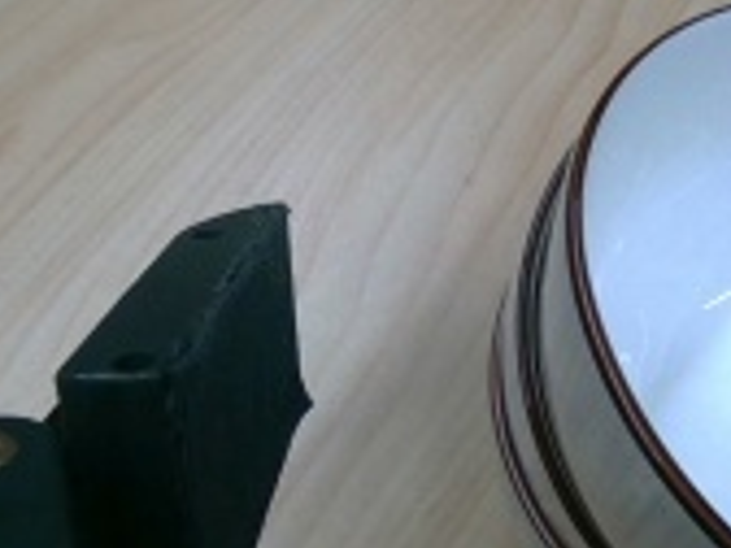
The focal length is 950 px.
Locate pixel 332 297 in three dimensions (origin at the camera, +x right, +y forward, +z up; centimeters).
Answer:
(-0.8, 26.7, -0.7)

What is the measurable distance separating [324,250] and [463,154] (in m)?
0.054

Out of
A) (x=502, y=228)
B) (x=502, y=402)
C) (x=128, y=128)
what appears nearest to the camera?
(x=502, y=402)

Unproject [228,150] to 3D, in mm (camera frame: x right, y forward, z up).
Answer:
(-40, 295, 37)

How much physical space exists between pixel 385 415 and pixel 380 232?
0.187ft

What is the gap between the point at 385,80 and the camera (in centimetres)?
30.7

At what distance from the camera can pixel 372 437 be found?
245 millimetres

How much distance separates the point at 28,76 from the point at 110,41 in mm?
27

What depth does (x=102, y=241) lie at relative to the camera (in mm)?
280

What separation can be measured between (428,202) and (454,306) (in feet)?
0.119

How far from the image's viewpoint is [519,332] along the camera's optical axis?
6.31 inches

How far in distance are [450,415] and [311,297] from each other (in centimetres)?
5.2

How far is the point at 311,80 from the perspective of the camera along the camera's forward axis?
0.308 metres

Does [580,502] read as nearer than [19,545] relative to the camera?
No

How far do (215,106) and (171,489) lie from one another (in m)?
0.235

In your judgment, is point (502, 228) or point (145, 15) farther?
point (145, 15)

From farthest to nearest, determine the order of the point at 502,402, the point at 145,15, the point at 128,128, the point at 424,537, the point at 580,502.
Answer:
1. the point at 145,15
2. the point at 128,128
3. the point at 424,537
4. the point at 502,402
5. the point at 580,502

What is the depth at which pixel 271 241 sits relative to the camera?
10.5cm

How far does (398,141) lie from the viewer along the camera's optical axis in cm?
29.4

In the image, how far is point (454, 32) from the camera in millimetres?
316

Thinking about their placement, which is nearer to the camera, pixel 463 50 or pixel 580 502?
pixel 580 502

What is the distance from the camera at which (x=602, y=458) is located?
133mm

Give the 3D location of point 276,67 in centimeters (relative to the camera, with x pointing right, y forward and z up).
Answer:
(-2.7, 31.1, 6.6)
